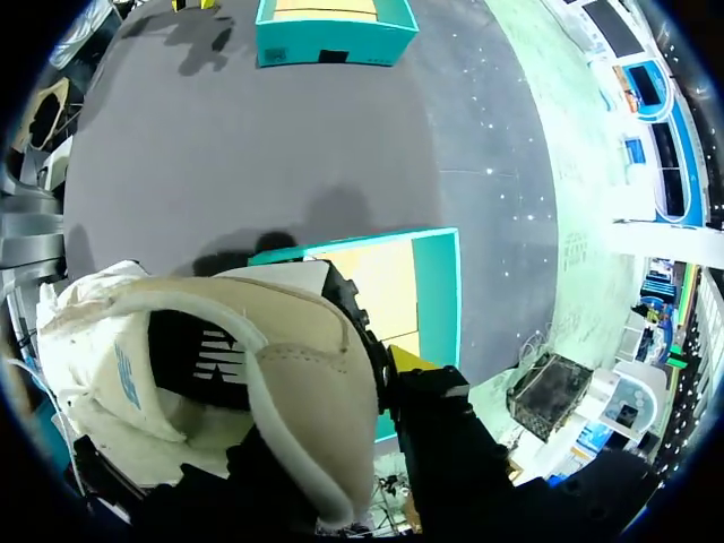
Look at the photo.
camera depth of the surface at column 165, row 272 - 342 mm.
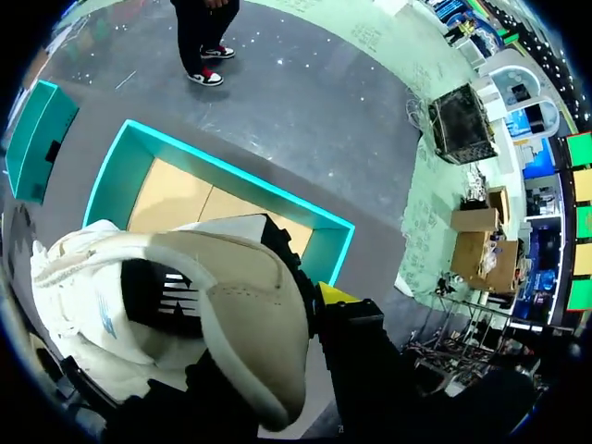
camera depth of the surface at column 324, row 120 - 1286 mm.
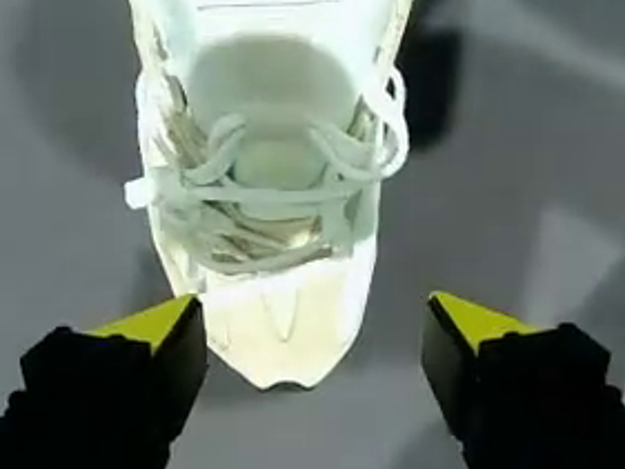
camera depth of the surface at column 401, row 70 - 231 mm.
